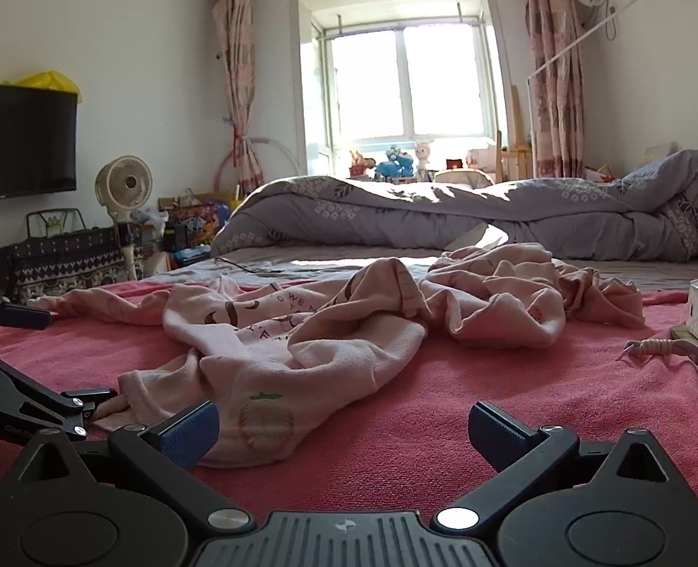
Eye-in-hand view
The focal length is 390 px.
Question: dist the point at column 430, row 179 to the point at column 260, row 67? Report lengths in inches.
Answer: 64.9 inches

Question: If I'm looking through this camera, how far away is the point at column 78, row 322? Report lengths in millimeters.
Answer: 440 millimeters

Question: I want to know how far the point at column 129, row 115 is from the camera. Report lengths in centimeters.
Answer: 193.0 centimeters

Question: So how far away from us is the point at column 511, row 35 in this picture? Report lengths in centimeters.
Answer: 218.4 centimeters

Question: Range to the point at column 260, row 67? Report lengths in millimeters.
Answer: 2632 millimeters

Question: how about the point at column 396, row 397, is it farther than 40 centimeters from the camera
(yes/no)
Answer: No

